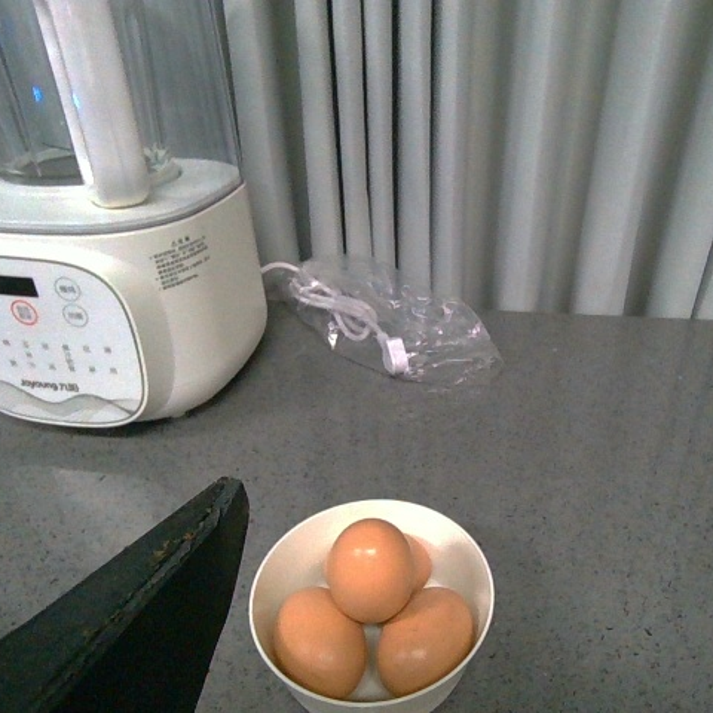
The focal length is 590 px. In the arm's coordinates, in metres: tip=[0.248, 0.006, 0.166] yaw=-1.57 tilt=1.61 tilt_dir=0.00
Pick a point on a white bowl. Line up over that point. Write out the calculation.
White bowl: at (281, 572)
Spot straight below the gripper: below the image
Error right in the image ≈ -0.088 m
Error up in the image ≈ 0.141 m
Image right, in the arm's axes = (cos(yaw), sin(yaw)) = (cos(-1.57), sin(-1.57)) = (0.001, -1.000)
Image up, in the arm's axes = (-sin(yaw), cos(yaw)) = (1.000, 0.001)
Move = error right * image right + error up * image up = -0.088 * (0.001, -1.000) + 0.141 * (1.000, 0.001) = (0.141, 0.088) m
Goal = tip + move = (0.248, 0.006) + (0.141, 0.088) = (0.389, 0.094) m
Distance to move = sqrt(0.141^2 + 0.088^2) = 0.166 m
Already lined up (within 0.02 m)? 0.166 >= 0.02, so no
